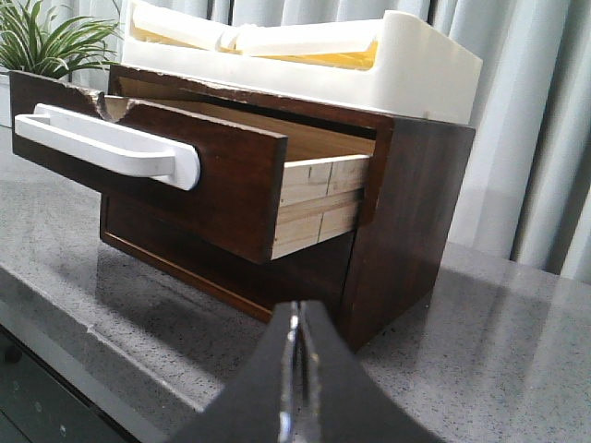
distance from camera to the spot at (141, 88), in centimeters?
49.9
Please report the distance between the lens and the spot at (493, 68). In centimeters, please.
78.9
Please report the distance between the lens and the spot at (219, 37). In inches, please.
17.4
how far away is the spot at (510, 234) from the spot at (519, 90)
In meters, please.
0.234
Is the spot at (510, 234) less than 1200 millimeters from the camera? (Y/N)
Y.
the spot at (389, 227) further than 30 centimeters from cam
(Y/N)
Y.
